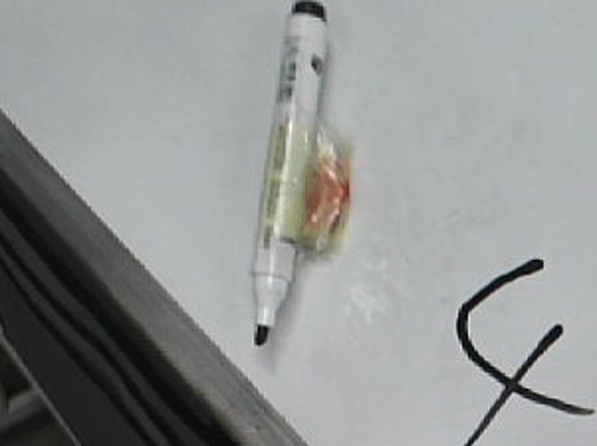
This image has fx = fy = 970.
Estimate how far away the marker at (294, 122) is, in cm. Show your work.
Actual size: about 13.0 cm
Edges: (266, 339), (310, 1)
Size in pixels = sqrt((310 - 266)^2 + (339 - 1)^2) = 341 px
Distance from the camera = focal length * actual size / size in pixels = 970 * 13.0 / 341 = 37.0 cm
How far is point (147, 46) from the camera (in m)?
0.445
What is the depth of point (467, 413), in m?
0.332
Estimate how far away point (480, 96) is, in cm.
35.1
